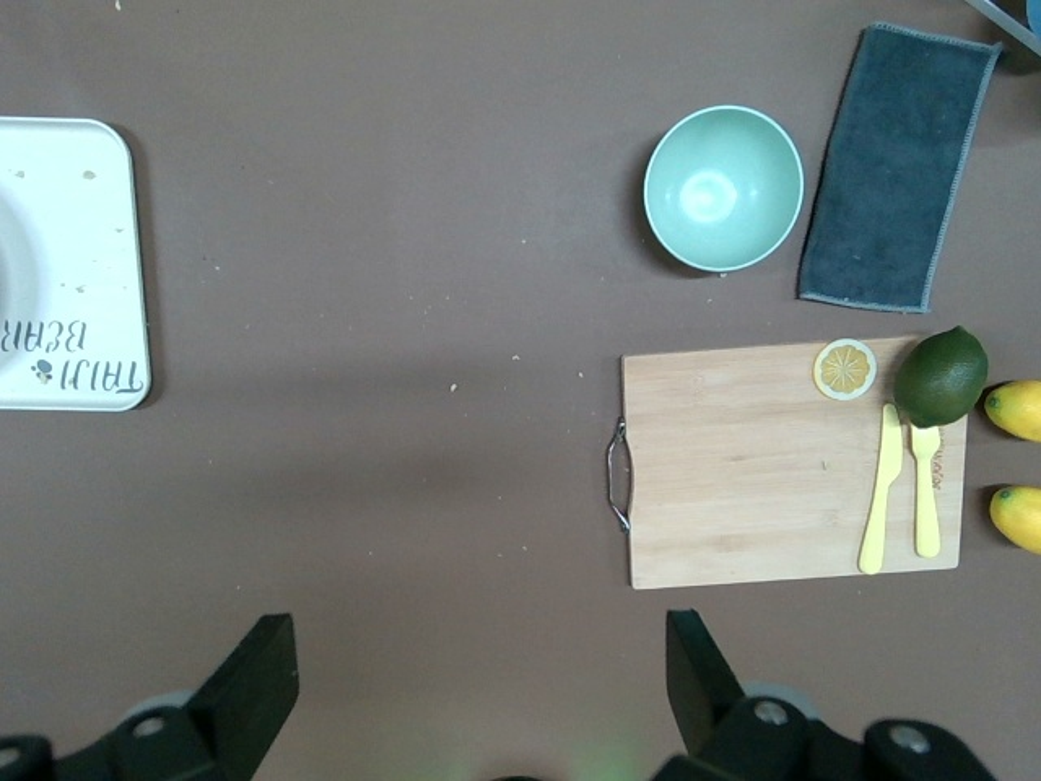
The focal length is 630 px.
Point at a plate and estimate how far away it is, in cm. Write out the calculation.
Location: (74, 326)
Opposite edges: (75, 119), (75, 409)
Apparent size = 409 - 119 = 290 px
Actual size ~ 26.6 cm
Depth = focal length * actual size / apparent size = 630 * 26.6 / 290 = 57.8 cm
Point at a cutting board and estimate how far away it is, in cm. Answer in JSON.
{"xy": [753, 467], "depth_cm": 60.7}
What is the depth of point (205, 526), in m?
0.631
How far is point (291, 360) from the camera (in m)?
0.600
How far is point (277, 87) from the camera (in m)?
0.555
